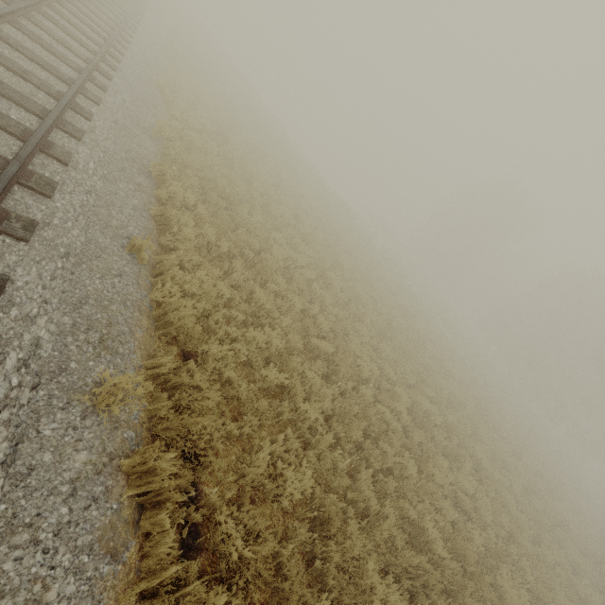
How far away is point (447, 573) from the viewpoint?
6.00m

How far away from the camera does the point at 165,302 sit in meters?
5.67

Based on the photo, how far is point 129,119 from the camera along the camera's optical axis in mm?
8305

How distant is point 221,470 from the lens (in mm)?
4094

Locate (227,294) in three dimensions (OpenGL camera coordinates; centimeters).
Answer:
(-167, 18, -672)

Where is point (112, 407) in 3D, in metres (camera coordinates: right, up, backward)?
(-1.99, -1.10, -3.17)

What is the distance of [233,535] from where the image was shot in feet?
11.3

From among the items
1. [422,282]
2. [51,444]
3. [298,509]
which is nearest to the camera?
[51,444]

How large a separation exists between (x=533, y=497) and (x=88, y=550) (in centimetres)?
1871

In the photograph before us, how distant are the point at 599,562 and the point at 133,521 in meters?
23.7

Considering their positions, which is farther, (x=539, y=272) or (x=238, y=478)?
(x=539, y=272)

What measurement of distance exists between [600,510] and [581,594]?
24735 millimetres

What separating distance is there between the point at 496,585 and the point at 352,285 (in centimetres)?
1067

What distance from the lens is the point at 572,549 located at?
1309 cm

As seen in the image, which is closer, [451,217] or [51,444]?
[51,444]

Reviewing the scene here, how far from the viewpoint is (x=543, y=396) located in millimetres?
33719

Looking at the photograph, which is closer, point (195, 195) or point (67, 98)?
point (67, 98)

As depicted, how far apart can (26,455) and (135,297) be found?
97.5 inches

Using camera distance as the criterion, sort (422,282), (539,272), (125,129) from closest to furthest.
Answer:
(125,129) → (422,282) → (539,272)

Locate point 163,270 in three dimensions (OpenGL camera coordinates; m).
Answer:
(-2.58, 0.59, -5.60)

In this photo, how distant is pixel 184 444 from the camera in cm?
404

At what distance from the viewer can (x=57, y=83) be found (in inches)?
258
